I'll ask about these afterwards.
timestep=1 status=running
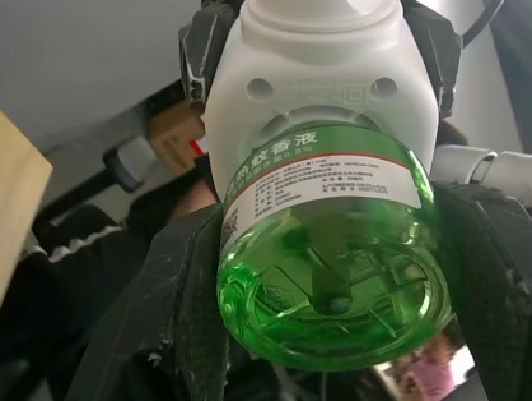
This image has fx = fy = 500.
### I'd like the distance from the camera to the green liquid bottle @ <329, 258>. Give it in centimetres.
8.4 cm.

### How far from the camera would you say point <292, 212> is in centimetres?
8.0 cm.

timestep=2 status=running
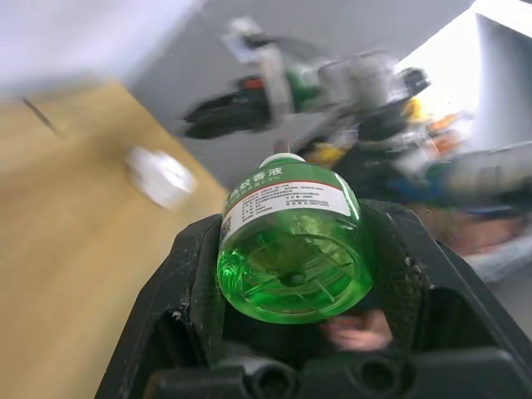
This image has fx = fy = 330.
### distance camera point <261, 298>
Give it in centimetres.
9.5 cm.

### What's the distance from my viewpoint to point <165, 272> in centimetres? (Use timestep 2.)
7.1 cm.

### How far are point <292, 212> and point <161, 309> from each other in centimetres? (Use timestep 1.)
2.5 cm.

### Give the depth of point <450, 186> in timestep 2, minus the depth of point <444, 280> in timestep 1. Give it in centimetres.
26.5 cm.

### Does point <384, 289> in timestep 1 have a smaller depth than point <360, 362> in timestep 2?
No.

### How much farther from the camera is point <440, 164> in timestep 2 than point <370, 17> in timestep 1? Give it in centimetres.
26.3 cm.

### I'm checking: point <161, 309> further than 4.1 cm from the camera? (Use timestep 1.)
Yes.

